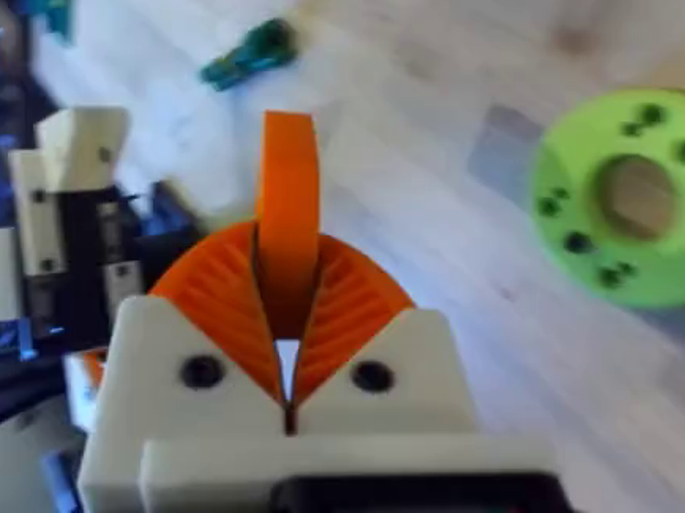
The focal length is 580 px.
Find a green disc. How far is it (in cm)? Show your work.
Position in the image: (668, 127)
Endpoints: (652, 90), (652, 307)
Span in the image = 307 - 90 = 217 px
True span ≈ 8.5 cm
Depth = focal length × true span / span in the image = 580 × 8.5 / 217 = 22.7 cm
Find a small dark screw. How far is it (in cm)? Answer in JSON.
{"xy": [373, 378], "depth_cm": 11.5}
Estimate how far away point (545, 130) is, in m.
0.277
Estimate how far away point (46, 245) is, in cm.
33.3
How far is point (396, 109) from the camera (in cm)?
34.8
